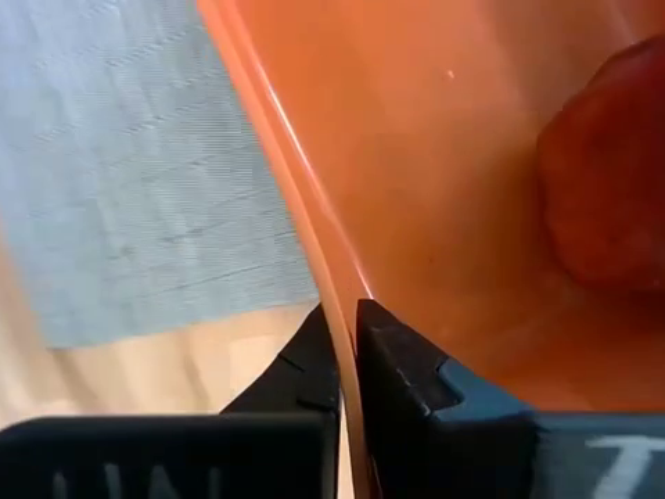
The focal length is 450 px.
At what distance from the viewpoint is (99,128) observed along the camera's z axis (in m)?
0.212

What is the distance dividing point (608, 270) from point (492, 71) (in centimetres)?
8.0

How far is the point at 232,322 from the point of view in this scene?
0.222m

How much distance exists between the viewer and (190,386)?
234 millimetres

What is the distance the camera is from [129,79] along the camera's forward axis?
0.668 feet

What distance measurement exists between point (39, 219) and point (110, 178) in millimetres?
52

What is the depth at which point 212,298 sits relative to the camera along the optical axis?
0.724 ft

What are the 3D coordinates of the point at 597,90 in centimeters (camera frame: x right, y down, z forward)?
(7.9, -4.8, 13.6)

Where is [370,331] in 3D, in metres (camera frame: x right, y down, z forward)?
(0.007, 0.016, 0.086)

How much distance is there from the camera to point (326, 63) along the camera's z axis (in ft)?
0.550

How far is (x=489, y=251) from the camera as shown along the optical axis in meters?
0.167

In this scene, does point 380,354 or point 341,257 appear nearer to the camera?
point 380,354

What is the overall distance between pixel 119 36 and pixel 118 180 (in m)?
0.066

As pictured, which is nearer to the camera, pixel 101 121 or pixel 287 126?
pixel 287 126

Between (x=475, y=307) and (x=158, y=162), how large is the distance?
155 millimetres

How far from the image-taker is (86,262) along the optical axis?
23.1 centimetres

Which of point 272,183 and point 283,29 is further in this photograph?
point 272,183

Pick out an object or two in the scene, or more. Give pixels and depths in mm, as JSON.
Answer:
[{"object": "red apple", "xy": [651, 165], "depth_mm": 126}]
